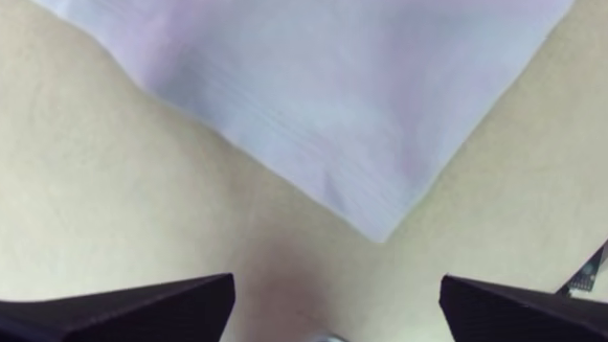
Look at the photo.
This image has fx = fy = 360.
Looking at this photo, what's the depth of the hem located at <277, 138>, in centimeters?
Around 12.8 cm.
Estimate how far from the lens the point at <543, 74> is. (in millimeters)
Around 126 mm.
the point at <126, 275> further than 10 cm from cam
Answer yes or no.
Yes.
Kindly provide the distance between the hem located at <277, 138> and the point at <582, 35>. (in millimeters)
Around 143 mm.
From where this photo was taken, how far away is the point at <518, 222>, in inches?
Around 6.1 in.
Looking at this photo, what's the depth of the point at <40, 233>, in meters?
Around 0.133 m.
